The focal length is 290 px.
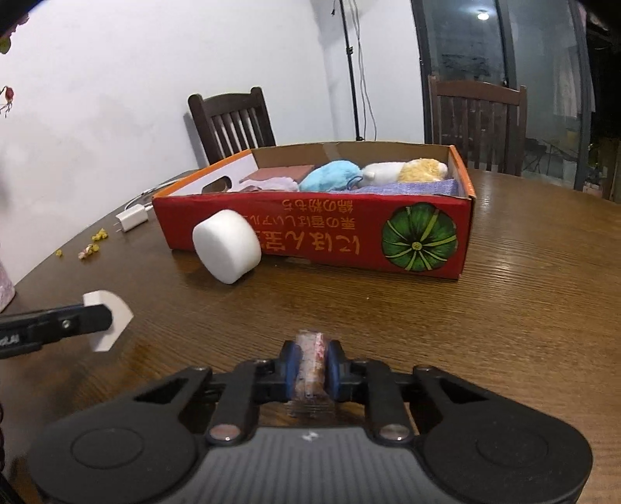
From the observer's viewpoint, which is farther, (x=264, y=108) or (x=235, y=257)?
(x=264, y=108)

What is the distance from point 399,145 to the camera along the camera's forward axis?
36.1cm

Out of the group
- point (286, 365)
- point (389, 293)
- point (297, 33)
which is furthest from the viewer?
point (297, 33)

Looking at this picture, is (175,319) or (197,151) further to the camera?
(197,151)

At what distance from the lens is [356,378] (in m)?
0.094

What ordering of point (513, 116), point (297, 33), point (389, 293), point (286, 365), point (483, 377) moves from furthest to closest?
point (297, 33)
point (513, 116)
point (389, 293)
point (483, 377)
point (286, 365)

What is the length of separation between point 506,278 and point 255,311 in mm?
210

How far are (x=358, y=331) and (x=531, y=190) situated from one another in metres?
0.429

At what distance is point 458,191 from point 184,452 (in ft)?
0.884

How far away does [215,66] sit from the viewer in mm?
775

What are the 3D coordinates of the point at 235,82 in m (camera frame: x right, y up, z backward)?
(-0.290, 0.756, -0.888)

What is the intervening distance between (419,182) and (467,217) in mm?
103

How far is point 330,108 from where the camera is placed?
1673 mm

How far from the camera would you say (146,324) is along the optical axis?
21.8 centimetres

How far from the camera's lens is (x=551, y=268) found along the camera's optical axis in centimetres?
20.4

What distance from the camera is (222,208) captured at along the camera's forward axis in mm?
251

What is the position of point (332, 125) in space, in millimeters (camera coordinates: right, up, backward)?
(137, 1035, -1732)

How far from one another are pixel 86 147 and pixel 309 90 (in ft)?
4.260

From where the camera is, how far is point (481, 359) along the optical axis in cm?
15.0

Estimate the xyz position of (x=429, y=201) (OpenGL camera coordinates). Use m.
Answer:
(0.081, 0.054, -0.182)

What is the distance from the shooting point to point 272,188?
1.073 feet

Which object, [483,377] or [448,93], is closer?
[483,377]

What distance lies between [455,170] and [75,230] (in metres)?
0.752
